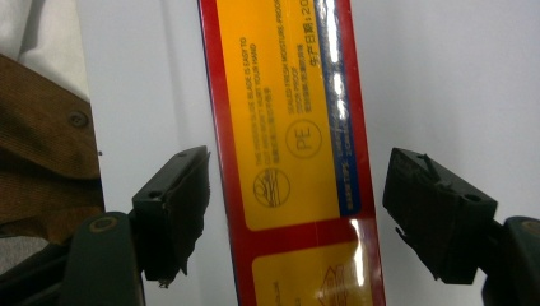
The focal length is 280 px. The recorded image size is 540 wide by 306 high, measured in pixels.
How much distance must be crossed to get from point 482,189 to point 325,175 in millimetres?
120

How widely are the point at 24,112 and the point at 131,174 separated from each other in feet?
0.371

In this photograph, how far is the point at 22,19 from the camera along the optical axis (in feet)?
0.612

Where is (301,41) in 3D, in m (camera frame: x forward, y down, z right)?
(0.094, -0.038, 0.011)

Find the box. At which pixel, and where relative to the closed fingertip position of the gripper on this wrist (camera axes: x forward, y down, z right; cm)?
[293,153], offset (-1.8, -0.6, -0.1)

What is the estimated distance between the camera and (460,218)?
64mm

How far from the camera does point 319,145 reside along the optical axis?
9.5 cm

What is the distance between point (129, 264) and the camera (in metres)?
0.052

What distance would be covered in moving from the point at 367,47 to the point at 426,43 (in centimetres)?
3.3

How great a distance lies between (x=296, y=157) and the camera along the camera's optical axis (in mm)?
95

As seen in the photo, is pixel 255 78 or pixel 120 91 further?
pixel 120 91

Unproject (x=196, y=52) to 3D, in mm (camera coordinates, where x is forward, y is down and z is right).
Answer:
(146, -53, -39)

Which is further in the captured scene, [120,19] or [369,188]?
[120,19]

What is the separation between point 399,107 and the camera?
0.501 feet

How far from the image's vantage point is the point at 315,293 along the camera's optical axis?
0.097 m

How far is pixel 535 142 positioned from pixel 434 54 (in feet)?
0.254

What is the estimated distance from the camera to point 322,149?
0.312 feet

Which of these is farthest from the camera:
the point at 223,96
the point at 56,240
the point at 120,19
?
the point at 56,240
